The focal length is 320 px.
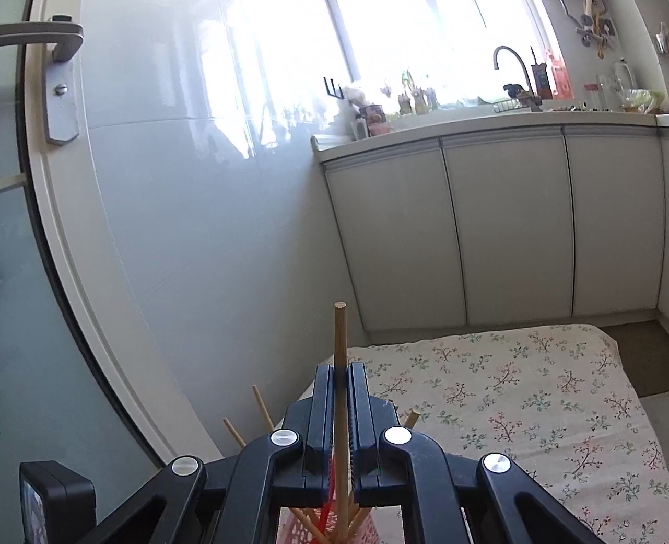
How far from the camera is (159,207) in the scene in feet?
1.593

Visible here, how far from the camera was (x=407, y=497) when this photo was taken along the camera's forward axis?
64 mm

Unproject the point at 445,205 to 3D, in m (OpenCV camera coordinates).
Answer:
(0.350, -0.214, 0.963)

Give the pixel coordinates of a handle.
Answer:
(35, 33)

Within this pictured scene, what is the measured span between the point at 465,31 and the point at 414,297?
1398mm

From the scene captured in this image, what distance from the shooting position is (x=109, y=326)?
0.891ft

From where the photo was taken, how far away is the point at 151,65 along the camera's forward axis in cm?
44.9

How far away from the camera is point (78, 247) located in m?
0.246

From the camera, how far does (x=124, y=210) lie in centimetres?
41.9

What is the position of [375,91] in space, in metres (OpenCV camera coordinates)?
(0.202, -0.917, 1.429)

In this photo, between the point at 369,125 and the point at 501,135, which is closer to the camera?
the point at 501,135

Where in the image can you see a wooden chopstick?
(340, 352)

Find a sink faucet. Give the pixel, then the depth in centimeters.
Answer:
(528, 76), 98.8 centimeters

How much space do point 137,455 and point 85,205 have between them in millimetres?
287

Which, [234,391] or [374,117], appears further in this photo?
[374,117]

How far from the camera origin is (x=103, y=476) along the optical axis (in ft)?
0.740

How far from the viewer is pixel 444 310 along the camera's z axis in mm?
1094

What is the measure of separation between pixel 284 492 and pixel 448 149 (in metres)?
1.003

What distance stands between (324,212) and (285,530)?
36.78 inches

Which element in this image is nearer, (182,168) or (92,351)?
(92,351)
